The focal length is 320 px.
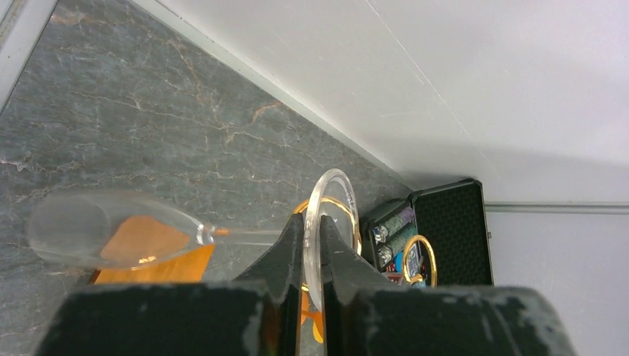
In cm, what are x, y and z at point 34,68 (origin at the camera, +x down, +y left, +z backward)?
(-11.5, 29.8, -33.2)

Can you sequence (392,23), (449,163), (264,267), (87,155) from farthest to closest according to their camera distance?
1. (449,163)
2. (392,23)
3. (87,155)
4. (264,267)

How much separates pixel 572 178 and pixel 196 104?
0.85 m

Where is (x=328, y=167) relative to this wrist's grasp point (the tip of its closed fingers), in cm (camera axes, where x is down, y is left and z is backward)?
(-4.4, -2.2, -53.5)

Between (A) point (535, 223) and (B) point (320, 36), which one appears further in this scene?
(A) point (535, 223)

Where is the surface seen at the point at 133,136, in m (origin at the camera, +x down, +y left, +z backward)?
(-0.053, 0.234, -0.399)

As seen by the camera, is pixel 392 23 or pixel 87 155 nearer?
pixel 87 155

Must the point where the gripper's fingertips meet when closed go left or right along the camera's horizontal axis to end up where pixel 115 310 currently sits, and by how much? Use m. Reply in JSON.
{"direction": "left", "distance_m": 0.018}

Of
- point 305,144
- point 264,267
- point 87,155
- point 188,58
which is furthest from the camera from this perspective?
point 305,144

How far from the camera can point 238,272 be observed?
506 millimetres

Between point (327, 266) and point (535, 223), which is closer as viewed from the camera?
point (327, 266)

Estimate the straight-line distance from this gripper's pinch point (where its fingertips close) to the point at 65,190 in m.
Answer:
0.34

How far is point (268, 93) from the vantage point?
0.57 m

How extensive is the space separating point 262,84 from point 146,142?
0.23m

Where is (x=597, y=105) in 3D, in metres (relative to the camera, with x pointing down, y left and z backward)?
(-0.115, -0.438, -0.500)

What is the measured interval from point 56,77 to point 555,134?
775mm

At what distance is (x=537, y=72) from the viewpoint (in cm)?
45.5

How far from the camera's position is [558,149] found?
651 mm

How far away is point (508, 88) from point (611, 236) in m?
0.67

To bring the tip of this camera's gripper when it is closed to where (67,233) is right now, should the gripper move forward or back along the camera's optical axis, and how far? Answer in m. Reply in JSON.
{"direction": "forward", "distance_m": 0.192}

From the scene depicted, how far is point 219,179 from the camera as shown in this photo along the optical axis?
0.49 metres

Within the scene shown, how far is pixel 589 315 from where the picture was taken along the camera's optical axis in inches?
32.57

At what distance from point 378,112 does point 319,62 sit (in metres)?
0.18

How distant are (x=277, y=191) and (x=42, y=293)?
337 mm

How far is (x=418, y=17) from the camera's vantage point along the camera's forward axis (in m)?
0.40

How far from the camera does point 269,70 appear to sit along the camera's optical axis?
0.56m

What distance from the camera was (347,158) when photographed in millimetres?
735
